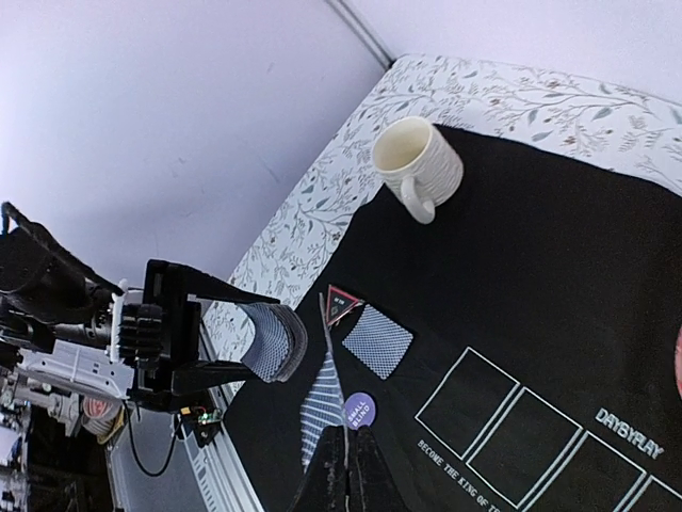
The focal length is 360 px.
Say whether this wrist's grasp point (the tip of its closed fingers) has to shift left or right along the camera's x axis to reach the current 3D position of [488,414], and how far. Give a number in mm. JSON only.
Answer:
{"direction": "right", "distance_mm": 140}

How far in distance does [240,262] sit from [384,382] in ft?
1.399

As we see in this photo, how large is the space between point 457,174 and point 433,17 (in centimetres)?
30.1

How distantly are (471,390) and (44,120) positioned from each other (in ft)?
2.457

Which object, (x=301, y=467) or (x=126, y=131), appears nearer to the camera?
(x=301, y=467)

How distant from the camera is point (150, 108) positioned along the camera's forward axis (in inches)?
21.70

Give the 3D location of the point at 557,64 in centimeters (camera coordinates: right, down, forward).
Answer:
(30.5, -26.9, 40.5)

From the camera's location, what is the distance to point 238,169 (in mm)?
696

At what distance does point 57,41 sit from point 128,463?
3.080 feet

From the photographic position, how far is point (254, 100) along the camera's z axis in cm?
64.5

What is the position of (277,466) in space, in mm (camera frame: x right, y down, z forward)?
(-90, 293, 440)

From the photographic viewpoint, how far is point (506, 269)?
1.190 ft

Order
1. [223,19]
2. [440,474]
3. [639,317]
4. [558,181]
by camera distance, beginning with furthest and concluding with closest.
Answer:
[223,19] > [558,181] > [440,474] > [639,317]

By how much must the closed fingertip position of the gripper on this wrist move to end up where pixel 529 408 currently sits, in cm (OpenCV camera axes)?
(17.2, 9.0, 19.4)

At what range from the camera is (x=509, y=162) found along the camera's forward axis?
0.412 meters

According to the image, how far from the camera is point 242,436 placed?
1.656 feet

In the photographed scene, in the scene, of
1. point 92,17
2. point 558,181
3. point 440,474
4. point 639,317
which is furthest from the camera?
point 92,17

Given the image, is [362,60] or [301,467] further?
[362,60]

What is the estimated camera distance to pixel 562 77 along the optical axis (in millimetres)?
407

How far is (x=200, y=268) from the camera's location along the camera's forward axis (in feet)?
2.467

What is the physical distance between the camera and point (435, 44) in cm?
57.6

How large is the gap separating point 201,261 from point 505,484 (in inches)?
27.14

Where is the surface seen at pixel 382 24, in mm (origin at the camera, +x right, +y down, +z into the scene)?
(78, -459, 624)

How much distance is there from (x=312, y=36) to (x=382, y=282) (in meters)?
0.511

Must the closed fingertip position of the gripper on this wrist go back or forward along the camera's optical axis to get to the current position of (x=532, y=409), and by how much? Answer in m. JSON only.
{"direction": "forward", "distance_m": 0.192}

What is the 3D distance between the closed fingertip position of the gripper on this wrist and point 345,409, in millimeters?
343

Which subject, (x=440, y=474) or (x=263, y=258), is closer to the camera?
(x=440, y=474)
